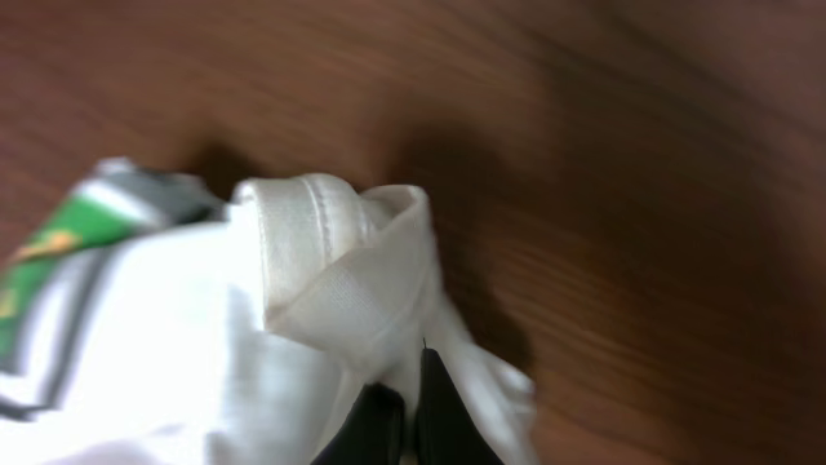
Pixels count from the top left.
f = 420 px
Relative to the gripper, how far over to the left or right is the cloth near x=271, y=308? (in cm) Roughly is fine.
left 4
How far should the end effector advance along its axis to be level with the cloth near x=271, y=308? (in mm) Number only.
20
